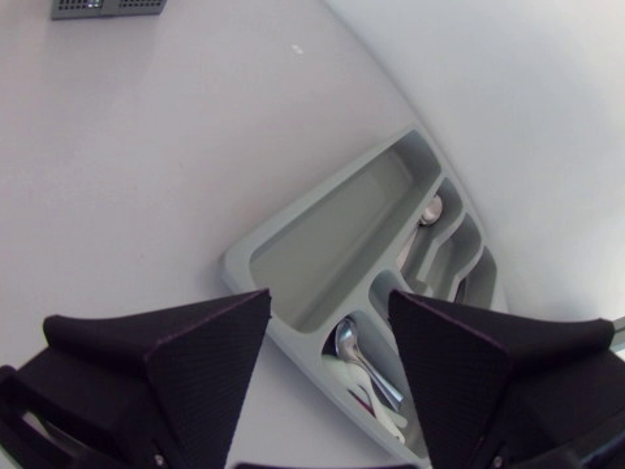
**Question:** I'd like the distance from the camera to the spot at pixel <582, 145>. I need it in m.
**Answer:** That's 0.413 m.

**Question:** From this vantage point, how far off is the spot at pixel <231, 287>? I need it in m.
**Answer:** I'd say 0.186 m.

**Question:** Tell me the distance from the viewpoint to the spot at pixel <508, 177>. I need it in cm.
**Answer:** 55.9 cm, roughly.

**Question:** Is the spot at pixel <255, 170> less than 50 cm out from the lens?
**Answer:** Yes.

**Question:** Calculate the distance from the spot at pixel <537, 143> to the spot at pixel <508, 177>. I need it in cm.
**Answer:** roughly 10.8 cm

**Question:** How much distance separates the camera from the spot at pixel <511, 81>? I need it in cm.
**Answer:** Estimated at 44.8 cm.

